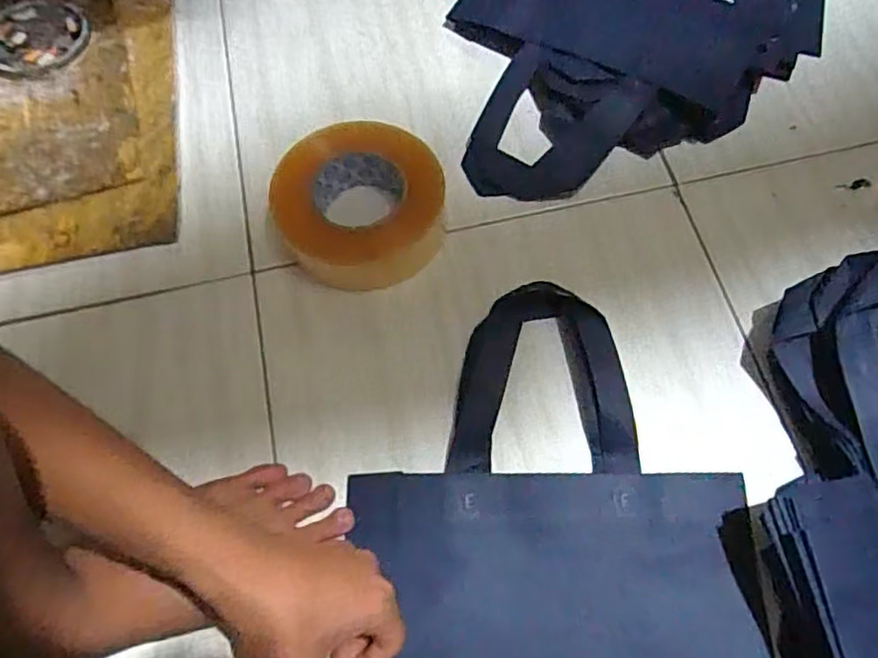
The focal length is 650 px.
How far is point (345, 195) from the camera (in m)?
0.545
